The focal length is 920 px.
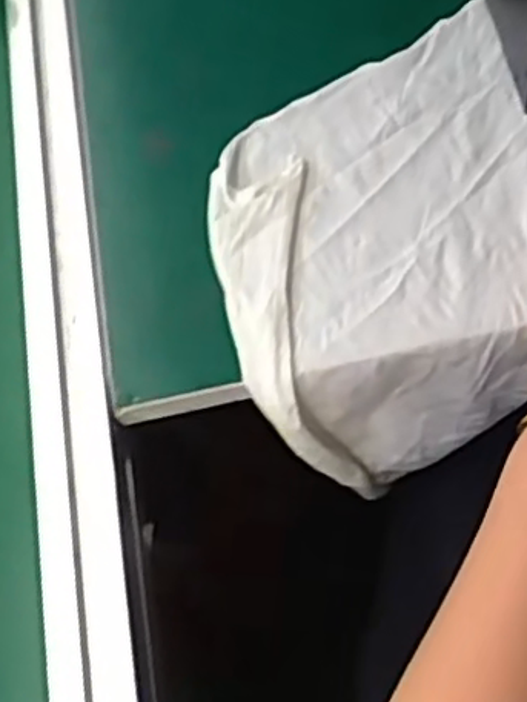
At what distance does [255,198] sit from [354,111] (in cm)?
8.9

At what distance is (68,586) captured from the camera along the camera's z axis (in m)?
0.470

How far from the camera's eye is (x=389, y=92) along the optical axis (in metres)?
0.554

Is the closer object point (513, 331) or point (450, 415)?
point (513, 331)

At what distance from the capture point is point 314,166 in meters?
0.540

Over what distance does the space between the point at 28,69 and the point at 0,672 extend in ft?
1.210

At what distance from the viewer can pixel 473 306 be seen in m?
0.484

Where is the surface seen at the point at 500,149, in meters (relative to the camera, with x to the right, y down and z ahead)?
(0.138, -0.118, 0.524)

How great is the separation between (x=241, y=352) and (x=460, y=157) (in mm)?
180

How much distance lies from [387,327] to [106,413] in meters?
0.156

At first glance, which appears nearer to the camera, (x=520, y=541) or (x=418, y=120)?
(x=520, y=541)

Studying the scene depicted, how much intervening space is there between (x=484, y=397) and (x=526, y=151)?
146mm

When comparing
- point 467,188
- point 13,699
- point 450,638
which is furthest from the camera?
point 467,188

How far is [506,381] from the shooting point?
1.743ft

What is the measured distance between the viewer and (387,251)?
0.507 meters

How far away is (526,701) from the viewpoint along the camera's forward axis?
15.36 inches

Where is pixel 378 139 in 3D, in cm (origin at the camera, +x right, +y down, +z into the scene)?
(6.9, -12.7, 54.1)

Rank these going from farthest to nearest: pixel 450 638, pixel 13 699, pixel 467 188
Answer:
1. pixel 467 188
2. pixel 13 699
3. pixel 450 638

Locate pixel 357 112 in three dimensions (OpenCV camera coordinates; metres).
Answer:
(0.058, -0.146, 0.554)

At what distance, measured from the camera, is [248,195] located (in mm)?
528

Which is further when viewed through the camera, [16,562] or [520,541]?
[16,562]

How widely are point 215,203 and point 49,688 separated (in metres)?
0.269

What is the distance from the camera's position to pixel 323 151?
54.5cm
